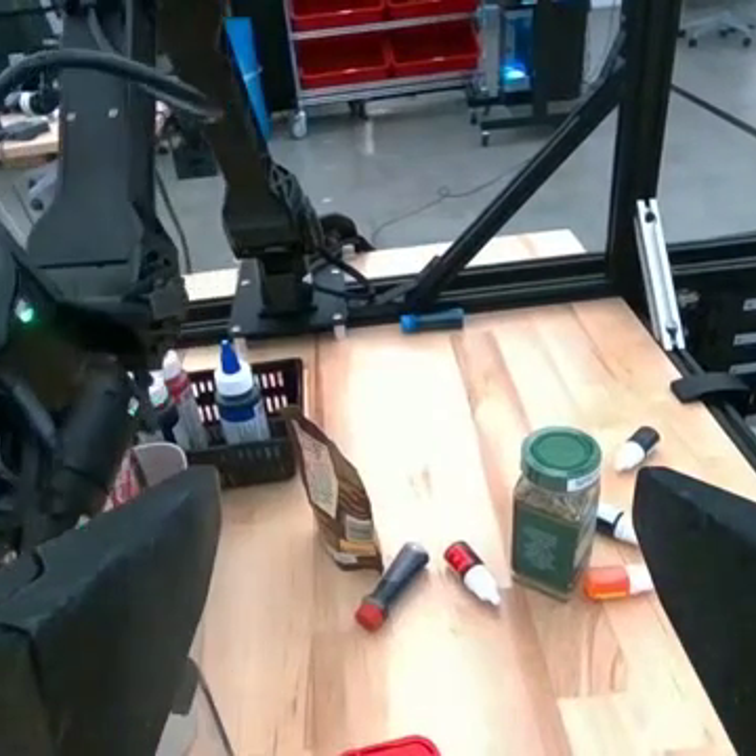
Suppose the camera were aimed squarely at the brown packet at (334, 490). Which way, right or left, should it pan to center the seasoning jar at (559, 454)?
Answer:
right
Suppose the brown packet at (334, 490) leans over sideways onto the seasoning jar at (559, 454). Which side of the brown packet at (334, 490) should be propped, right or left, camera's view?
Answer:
right
